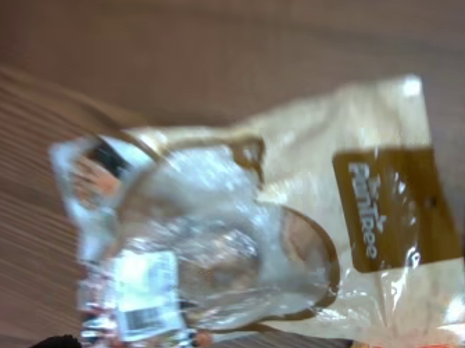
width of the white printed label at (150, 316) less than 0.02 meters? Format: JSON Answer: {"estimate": false}
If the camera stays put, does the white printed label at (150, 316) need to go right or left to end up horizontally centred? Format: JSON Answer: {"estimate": "right"}
